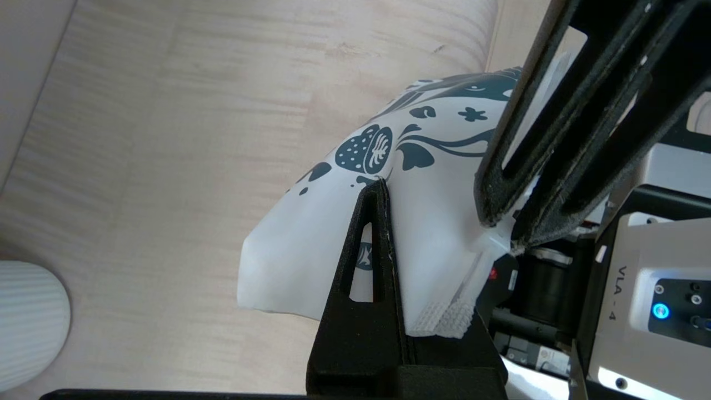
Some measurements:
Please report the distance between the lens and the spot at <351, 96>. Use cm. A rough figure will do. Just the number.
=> 28
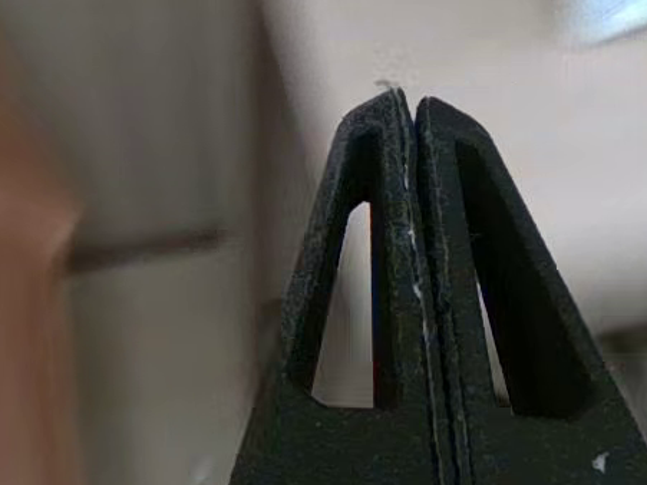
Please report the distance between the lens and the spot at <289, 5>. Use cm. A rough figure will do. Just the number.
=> 46
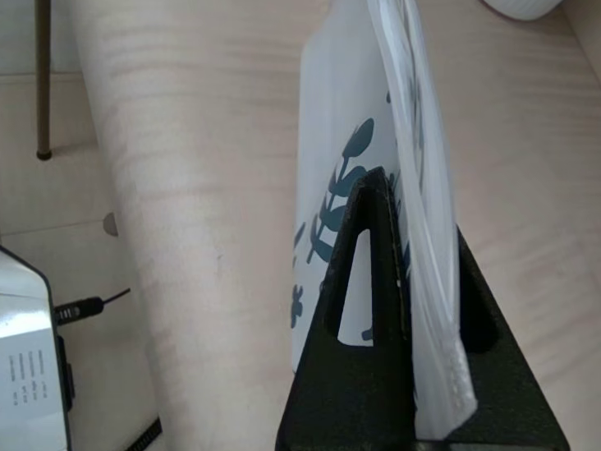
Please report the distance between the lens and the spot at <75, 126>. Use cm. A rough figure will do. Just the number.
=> 103
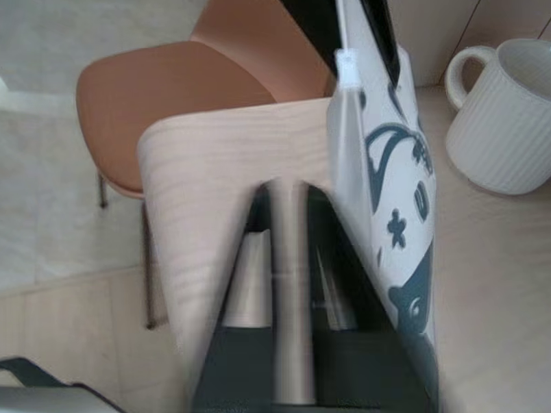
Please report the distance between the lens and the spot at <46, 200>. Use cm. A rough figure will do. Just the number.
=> 125
